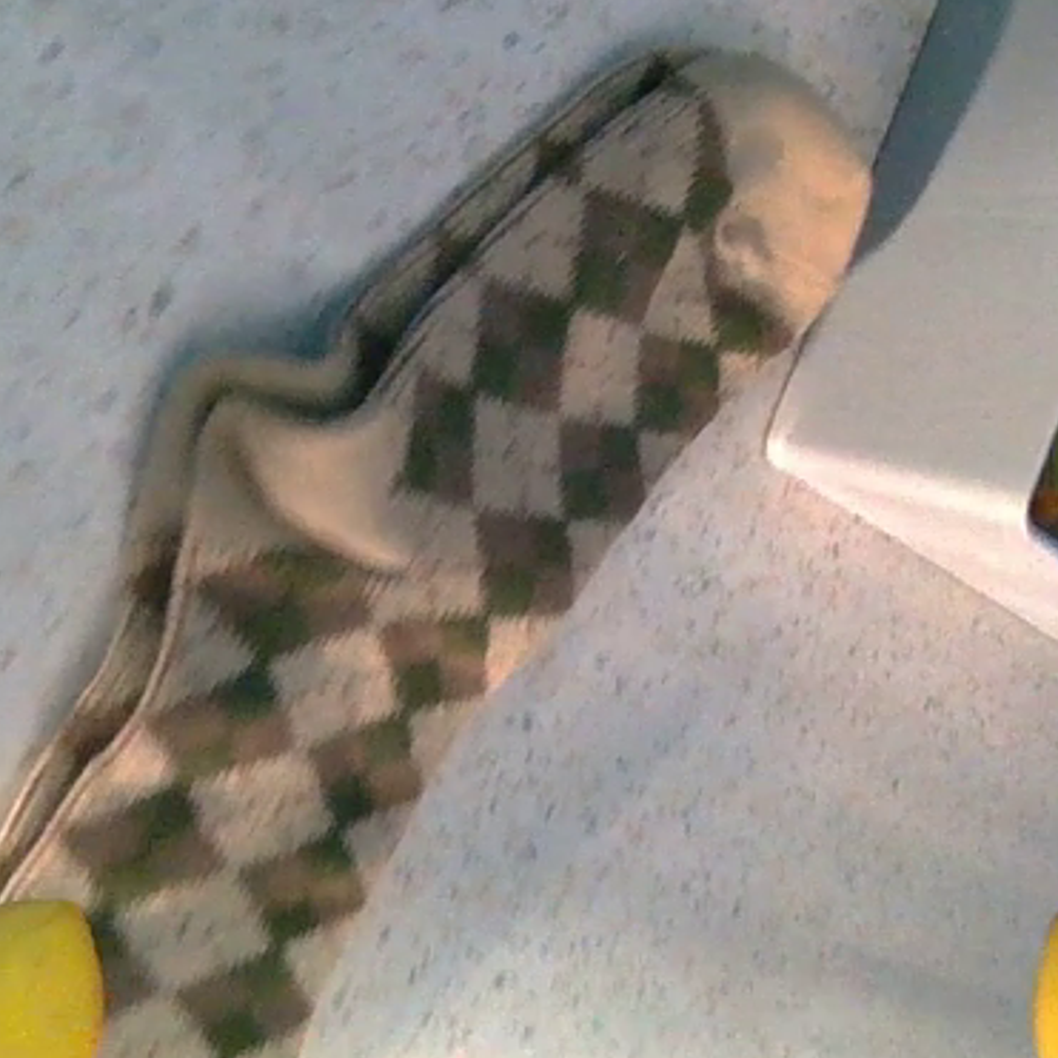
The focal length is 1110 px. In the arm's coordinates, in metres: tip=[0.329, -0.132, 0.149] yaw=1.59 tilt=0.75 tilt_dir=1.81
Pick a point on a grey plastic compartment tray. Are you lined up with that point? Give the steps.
Grey plastic compartment tray: at (976, 303)
Going straight down, the gripper lands at: (33, 566)
Offset right in the picture: about 0.210 m
Offset up in the picture: about 0.034 m
Picture right, in the arm's axes = (cos(yaw), sin(yaw)) = (cos(1.59), sin(1.59)) = (-0.019, 1.000)
Picture up, in the arm's axes = (-sin(yaw), cos(yaw)) = (-1.000, -0.019)
Move = offset right * picture right + offset up * picture up = 0.210 * (-0.019, 1.000) + 0.034 * (-1.000, -0.019) = (-0.038, 0.209) m
New position = tip + move = (0.329, -0.132) + (-0.038, 0.209) = (0.291, 0.077) m
Distance to move = sqrt((-0.038)^2 + 0.209^2) = 0.212 m
Lined up (within 0.02 m)? 0.212 >= 0.02, so no
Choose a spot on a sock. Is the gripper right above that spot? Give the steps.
Sock: at (466, 617)
Going straight down, the gripper lands at: (33, 566)
Offset right in the picture: about 0.082 m
Offset up in the picture: about -0.027 m
Picture right, in the arm's axes = (cos(yaw), sin(yaw)) = (cos(1.59), sin(1.59)) = (-0.019, 1.000)
Picture up, in the arm's axes = (-sin(yaw), cos(yaw)) = (-1.000, -0.019)
Move = offset right * picture right + offset up * picture up = 0.082 * (-0.019, 1.000) + (-0.027) * (-1.000, -0.019) = (0.025, 0.083) m
New position = tip + move = (0.329, -0.132) + (0.025, 0.083) = (0.354, -0.049) m
Distance to move = sqrt(0.025^2 + 0.083^2) = 0.087 m
Lined up (within 0.02 m)? 0.087 >= 0.02, so no
